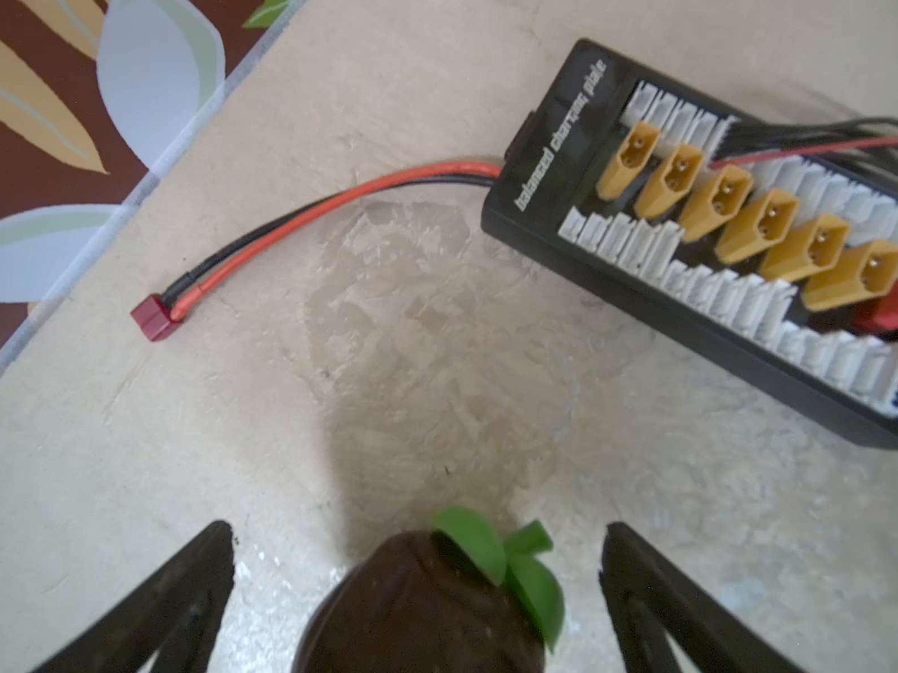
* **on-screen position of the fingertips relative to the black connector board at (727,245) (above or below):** Below
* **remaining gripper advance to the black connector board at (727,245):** 52 mm
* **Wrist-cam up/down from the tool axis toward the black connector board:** Up
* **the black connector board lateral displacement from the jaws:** 96 mm right
